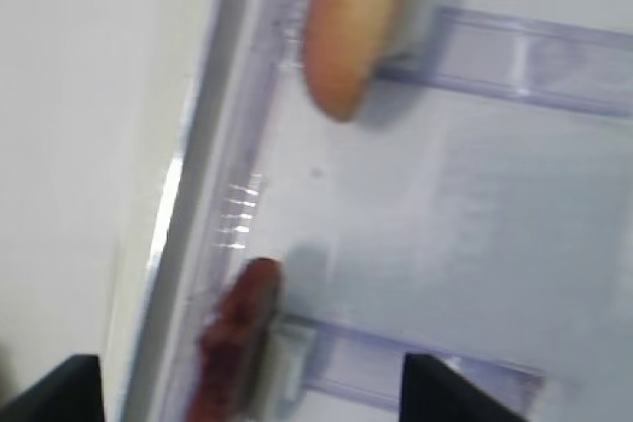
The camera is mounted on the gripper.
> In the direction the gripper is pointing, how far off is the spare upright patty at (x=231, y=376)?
6.6 centimeters.
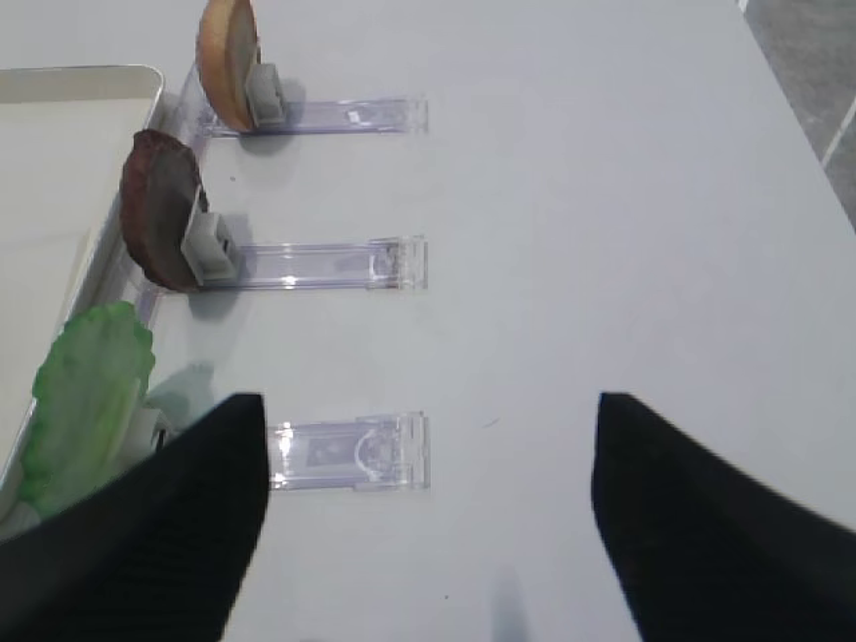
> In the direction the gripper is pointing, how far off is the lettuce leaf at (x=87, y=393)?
14.1 centimeters.
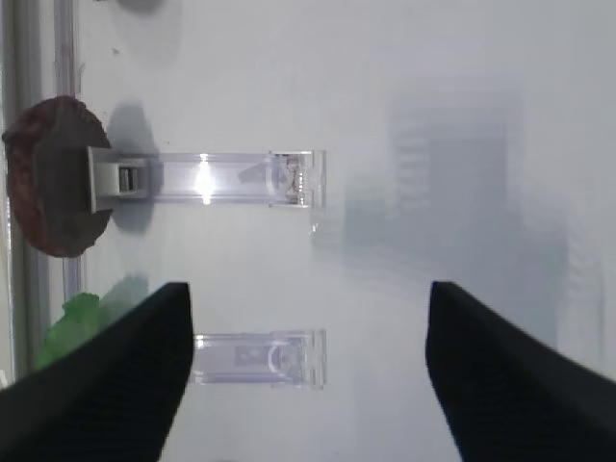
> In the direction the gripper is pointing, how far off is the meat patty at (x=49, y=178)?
12.5 centimeters.
